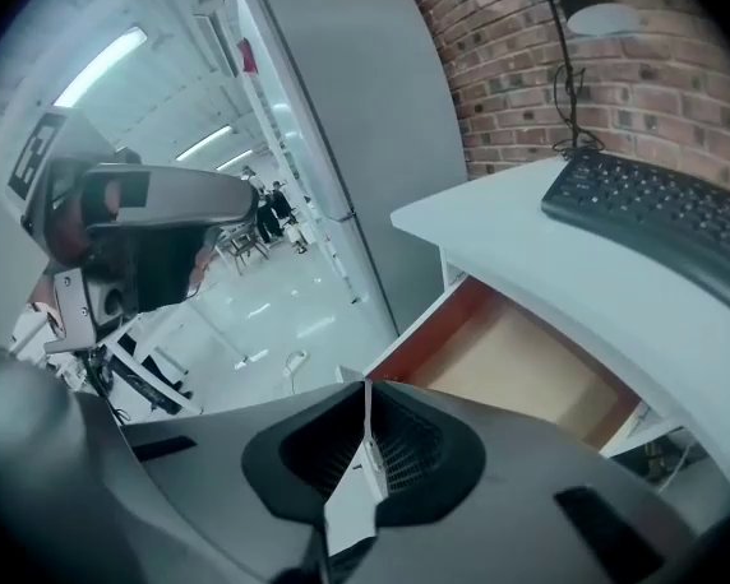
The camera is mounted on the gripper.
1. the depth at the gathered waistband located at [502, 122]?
I can't see the gathered waistband here.
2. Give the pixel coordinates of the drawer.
[526, 364]
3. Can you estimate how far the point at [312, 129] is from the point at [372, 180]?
0.21 m
